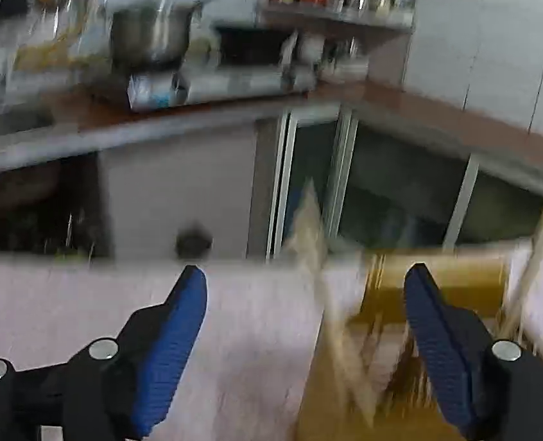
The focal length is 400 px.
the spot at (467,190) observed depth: 1164 mm
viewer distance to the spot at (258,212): 1422 mm
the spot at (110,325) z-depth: 366 mm
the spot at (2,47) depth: 930 mm
